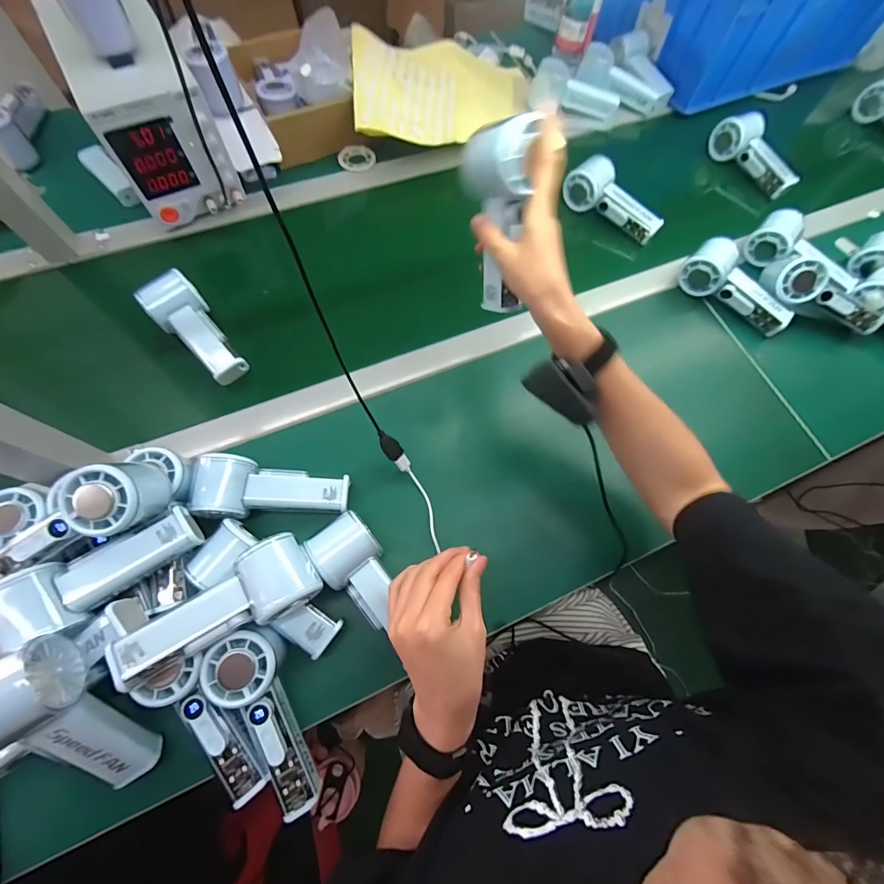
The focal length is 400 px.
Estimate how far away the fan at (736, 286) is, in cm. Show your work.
Opposite edges: (686, 259), (794, 316)
Physical size ≈ 16.5 cm
Size in pixels = √((794 − 686)² + (316 − 259)²) = 122 px
Depth = focal length × physical size ÷ size in pixels = 400 × 16.5 ÷ 122 = 54.1 cm
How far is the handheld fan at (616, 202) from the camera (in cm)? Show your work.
Opposite edges: (576, 167), (645, 245)
Physical size ≈ 15.7 cm
Size in pixels = √((645 − 576)² + (245 − 167)²) = 104 px
Depth = focal length × physical size ÷ size in pixels = 400 × 15.7 ÷ 104 = 60.4 cm
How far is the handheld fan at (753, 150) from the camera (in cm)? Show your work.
Opposite edges: (726, 117), (773, 199)
Physical size ≈ 15.6 cm
Size in pixels = √((773 − 726)² + (199 − 117)²) = 95 px
Depth = focal length × physical size ÷ size in pixels = 400 × 15.6 ÷ 95 = 65.7 cm
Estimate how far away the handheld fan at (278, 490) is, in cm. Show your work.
Opposite edges: (190, 483), (348, 493)
Physical size ≈ 16.6 cm
Size in pixels = √((348 − 190)² + (493 − 483)²) = 158 px
Depth = focal length × physical size ÷ size in pixels = 400 × 16.6 ÷ 158 = 42.0 cm
